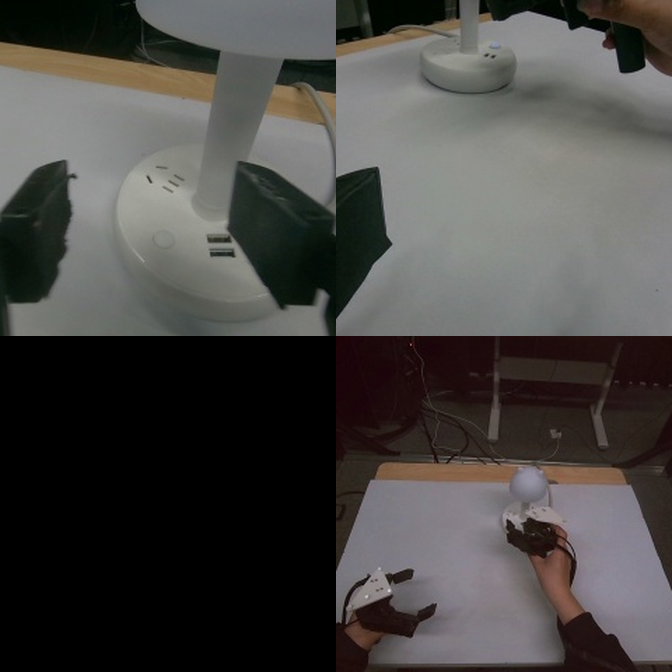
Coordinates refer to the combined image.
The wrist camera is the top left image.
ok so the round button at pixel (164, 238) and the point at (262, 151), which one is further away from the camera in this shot the point at (262, 151)
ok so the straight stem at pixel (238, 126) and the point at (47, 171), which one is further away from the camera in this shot the straight stem at pixel (238, 126)
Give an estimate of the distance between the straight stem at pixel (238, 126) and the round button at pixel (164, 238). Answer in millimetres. 73 mm
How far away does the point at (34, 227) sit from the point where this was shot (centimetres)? 6.8 cm
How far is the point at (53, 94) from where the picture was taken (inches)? 12.4 in
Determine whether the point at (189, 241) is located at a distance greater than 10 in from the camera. no
